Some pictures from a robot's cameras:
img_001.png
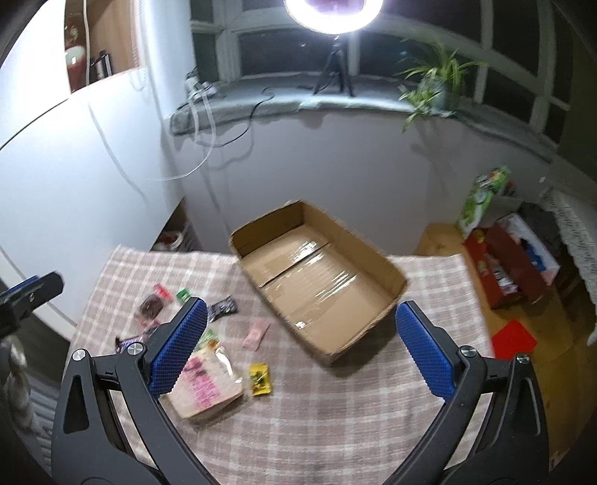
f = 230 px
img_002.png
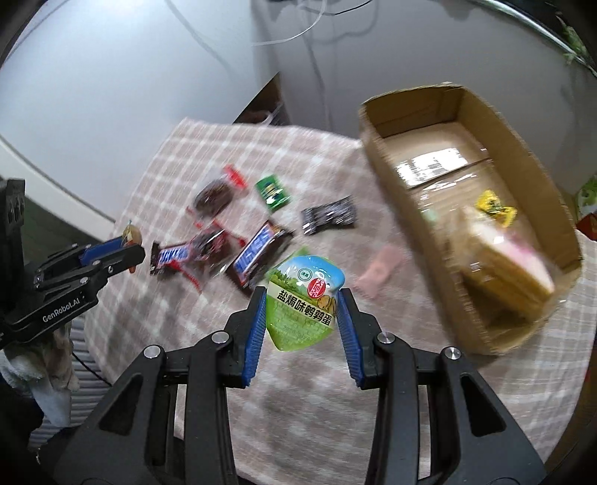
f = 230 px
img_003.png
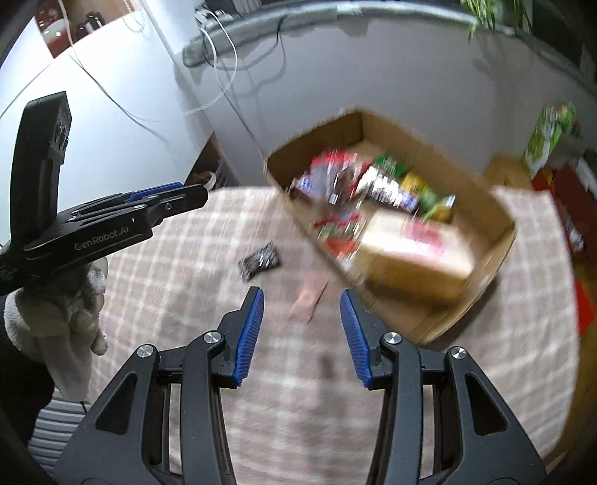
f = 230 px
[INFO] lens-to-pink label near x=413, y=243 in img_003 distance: 16.9 centimetres
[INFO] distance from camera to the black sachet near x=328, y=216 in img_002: 21.5 centimetres
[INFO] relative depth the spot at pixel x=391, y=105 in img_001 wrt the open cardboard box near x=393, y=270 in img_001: 21.4 centimetres
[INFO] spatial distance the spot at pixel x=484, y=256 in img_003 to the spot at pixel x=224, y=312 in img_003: 30.4 centimetres
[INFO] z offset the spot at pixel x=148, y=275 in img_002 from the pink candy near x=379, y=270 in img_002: 5.5 centimetres
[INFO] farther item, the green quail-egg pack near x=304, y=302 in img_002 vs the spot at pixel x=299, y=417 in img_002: the spot at pixel x=299, y=417 in img_002
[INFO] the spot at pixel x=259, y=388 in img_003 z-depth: 19.6 centimetres
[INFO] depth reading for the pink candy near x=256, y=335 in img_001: 30.7 centimetres
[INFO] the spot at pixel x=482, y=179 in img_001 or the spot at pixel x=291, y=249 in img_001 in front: the spot at pixel x=291, y=249 in img_001
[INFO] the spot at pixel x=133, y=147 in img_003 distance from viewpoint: 39.2 centimetres
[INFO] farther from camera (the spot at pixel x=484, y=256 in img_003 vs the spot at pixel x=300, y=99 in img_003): the spot at pixel x=300, y=99 in img_003
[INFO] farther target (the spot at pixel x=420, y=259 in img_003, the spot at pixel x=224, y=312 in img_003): the spot at pixel x=224, y=312 in img_003
